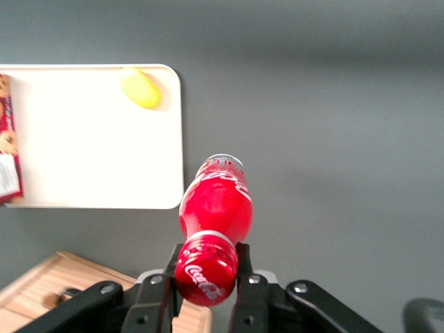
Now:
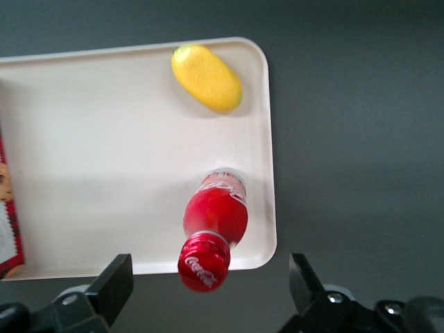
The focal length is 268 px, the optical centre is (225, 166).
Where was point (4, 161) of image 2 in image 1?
[14, 130]
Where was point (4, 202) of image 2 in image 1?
[13, 156]
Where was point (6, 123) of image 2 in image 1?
[15, 106]
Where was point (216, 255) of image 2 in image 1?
moved
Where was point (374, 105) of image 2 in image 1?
[246, 109]
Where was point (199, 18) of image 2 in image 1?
[138, 48]
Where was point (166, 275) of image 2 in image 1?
[114, 209]
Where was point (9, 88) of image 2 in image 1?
[17, 83]
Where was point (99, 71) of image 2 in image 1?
[75, 77]
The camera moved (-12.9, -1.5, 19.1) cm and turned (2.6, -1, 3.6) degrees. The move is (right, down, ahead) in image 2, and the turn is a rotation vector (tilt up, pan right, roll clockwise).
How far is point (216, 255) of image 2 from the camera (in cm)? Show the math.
Same point in image 1: it moved, so can't triangulate
Estimated depth: about 14.4 cm
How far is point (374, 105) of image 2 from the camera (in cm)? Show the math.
Same point in image 1: (246, 109)
Lens distortion: small
Without the rotation = (246, 109) rotated by (-2.6, 1, -3.6) degrees = (247, 120)
Disparity in x = 247 - 374 = -127 px
Pixels from centre = 247 - 225 = 22 px
Depth = (focal length * move right - pixels from centre * move ahead) / disparity = (268 * (-12.9) - 22 * 19.1) / (-127) = (-3457.2 - 420.2) / (-127) = -3877.4 / (-127) = 30.5 cm
